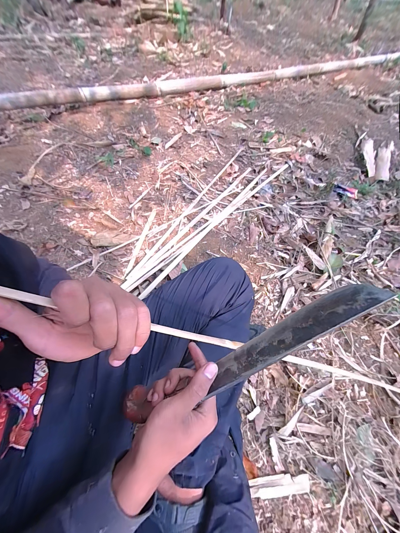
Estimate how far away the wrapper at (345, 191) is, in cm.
89.8
